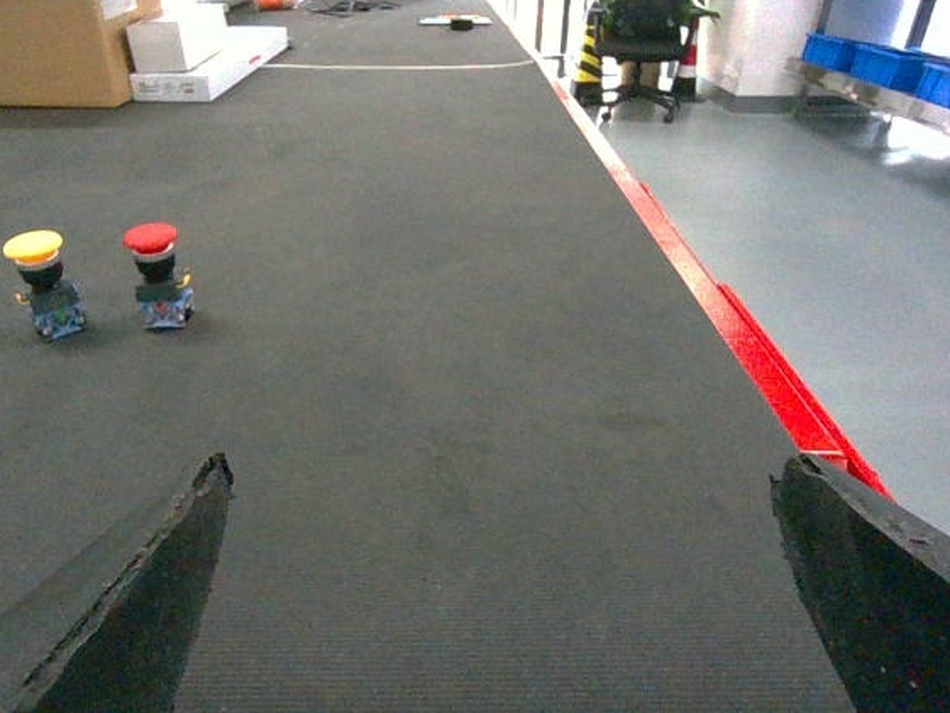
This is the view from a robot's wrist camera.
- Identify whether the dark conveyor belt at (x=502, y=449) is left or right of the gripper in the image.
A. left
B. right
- B
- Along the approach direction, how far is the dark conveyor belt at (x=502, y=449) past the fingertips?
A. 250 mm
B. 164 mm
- A
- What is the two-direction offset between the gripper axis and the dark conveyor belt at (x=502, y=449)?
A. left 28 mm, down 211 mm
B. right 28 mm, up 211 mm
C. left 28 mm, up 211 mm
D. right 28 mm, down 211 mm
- D
